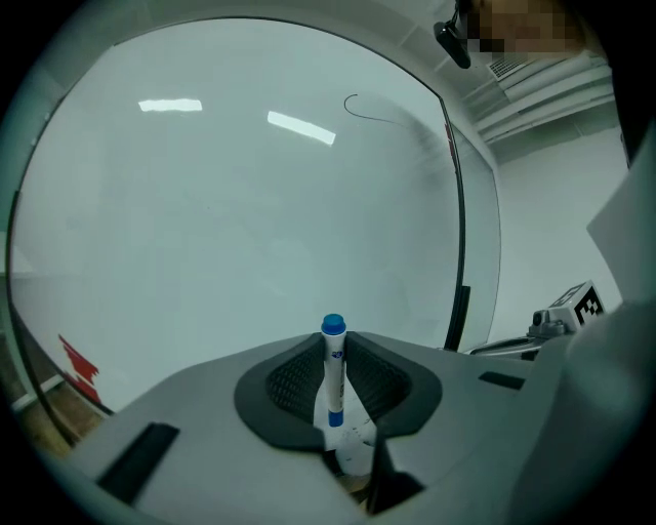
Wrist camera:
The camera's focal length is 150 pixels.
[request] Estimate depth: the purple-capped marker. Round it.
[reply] There isn't a purple-capped marker in this view.
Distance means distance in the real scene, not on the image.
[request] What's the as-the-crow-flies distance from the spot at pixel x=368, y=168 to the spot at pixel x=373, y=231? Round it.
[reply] 0.08 m
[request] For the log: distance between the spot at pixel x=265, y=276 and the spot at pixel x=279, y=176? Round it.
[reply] 0.10 m
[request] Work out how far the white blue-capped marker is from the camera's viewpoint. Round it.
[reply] 0.11 m
